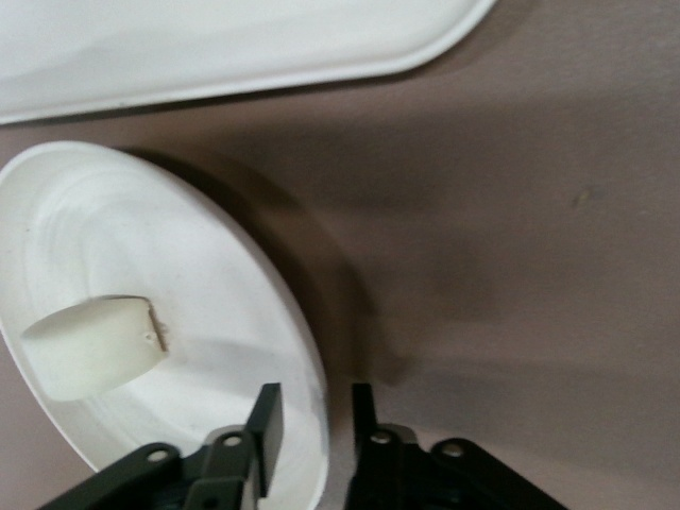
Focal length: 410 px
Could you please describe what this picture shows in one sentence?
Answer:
A black two-fingered gripper is over a brownish surface, beside a round white dish holding a pale, rounded chunk, with part of another white dish or tray at the top left.
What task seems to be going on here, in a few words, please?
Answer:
Possibly picking up or placing the pale chunk
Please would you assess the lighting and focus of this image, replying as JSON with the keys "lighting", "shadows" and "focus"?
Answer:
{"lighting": "rather dim", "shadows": "soft shadows on the surface", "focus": "slightly soft"}
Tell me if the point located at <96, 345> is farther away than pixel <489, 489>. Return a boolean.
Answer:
true
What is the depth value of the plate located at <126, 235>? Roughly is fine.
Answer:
187 millimetres
